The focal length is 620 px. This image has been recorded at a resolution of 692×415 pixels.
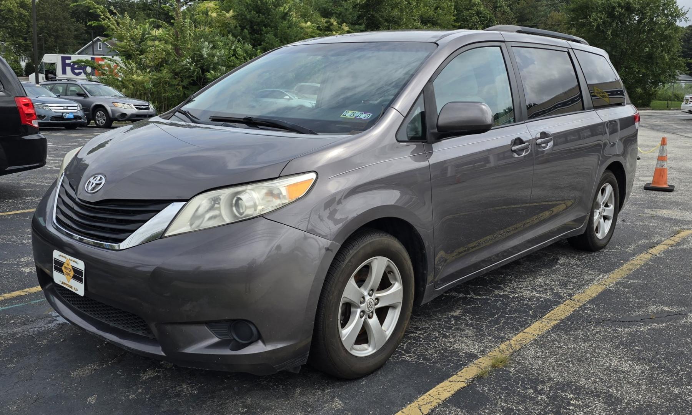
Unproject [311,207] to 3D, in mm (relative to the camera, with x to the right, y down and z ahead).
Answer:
(-147, -1, 2594)

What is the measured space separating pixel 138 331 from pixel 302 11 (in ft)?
92.1

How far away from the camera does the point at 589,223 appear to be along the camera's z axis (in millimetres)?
5133

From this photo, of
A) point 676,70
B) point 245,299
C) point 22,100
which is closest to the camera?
point 245,299

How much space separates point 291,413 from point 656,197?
7284mm

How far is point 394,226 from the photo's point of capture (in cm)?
314

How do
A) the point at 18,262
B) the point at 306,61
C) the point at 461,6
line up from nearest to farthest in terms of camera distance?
the point at 306,61 < the point at 18,262 < the point at 461,6

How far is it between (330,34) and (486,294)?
2716 cm

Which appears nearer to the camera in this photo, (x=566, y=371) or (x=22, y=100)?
(x=566, y=371)

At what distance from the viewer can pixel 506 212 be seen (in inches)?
150

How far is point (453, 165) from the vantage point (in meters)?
3.35

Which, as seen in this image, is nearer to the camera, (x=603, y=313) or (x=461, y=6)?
(x=603, y=313)

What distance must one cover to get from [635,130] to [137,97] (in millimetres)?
18975

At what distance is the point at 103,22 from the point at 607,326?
69.2ft

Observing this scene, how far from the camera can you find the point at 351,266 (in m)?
2.74

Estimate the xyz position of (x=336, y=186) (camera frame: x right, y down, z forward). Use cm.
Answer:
(-4, -9, 271)

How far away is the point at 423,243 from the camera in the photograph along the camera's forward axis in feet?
10.4

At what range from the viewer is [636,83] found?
1799 inches

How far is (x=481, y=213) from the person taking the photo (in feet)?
11.8

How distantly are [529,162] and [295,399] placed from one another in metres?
2.18

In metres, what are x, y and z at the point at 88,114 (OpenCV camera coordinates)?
(-8.03, -2.91, 19.19)

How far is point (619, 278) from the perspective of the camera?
4715 mm

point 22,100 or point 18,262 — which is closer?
point 18,262
